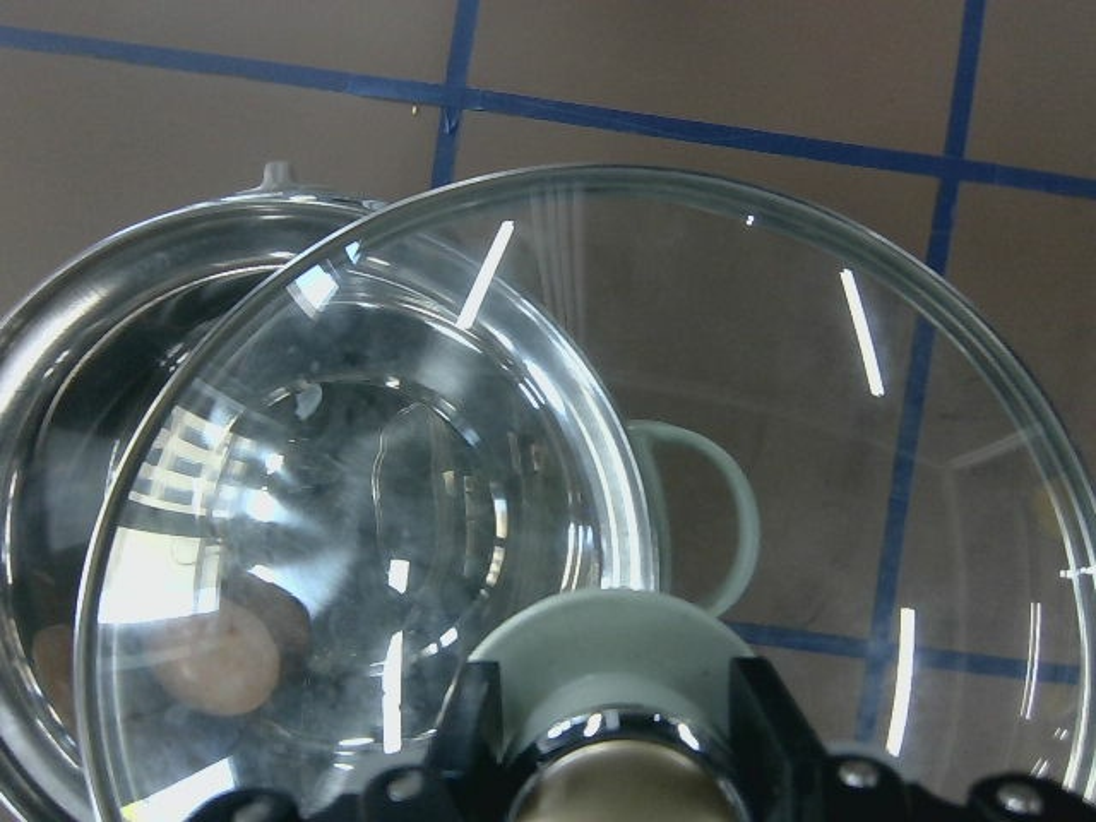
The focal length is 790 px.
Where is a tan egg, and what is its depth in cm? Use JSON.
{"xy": [214, 660], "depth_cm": 21.2}
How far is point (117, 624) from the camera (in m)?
0.20
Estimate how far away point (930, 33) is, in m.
0.38
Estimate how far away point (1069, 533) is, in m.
0.20
